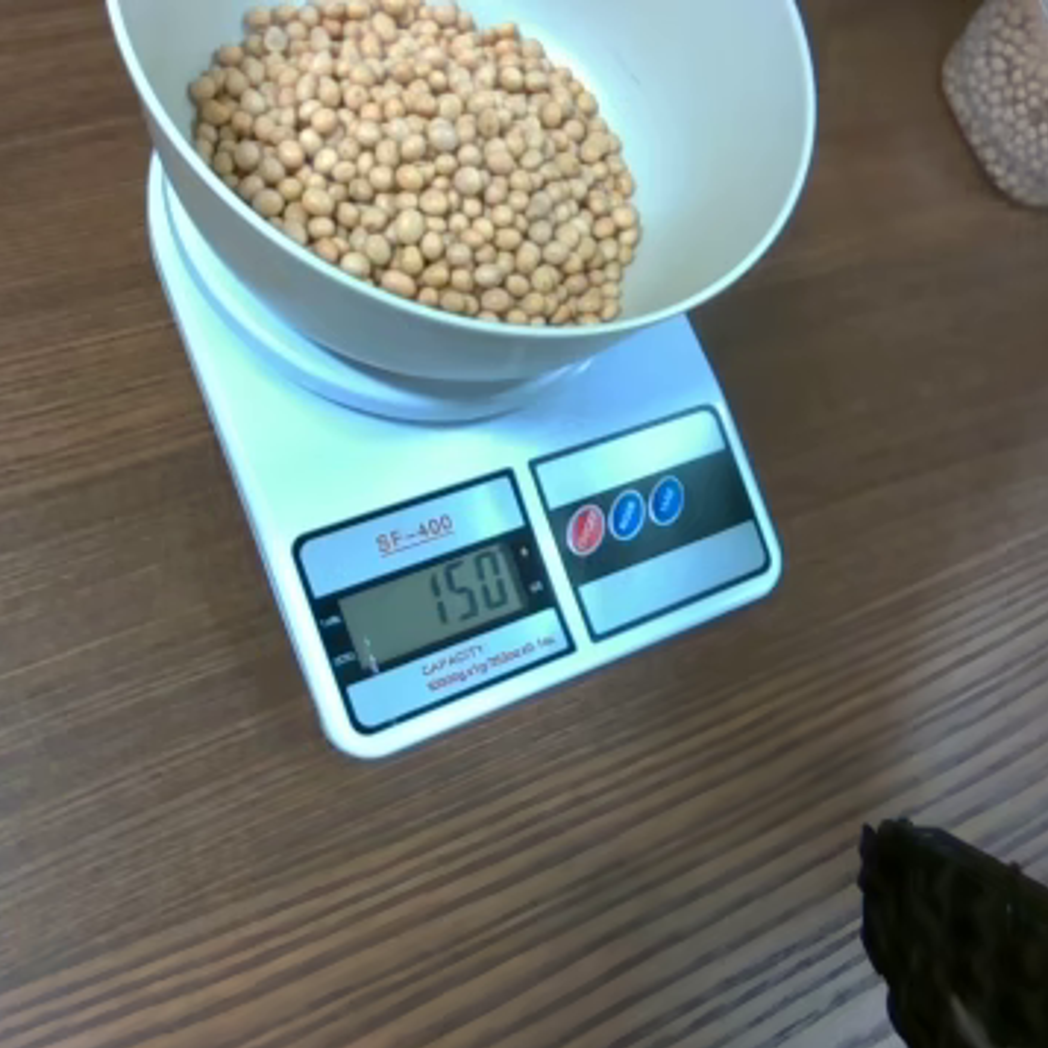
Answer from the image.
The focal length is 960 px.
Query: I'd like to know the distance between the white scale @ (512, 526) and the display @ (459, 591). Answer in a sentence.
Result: The estimated distance from the display @ (459, 591) to the white scale @ (512, 526) is 2.4 centimeters.
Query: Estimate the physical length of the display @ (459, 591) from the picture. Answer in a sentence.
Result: The longest side of the display @ (459, 591) is approximately 4.9 centimeters.
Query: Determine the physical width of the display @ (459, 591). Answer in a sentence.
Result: The physical width of the display @ (459, 591) comes out to 2.0 centimeters.
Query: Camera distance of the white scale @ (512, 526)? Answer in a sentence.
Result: From the viewpoint of this photo, the white scale @ (512, 526) is 27.1 centimeters away.
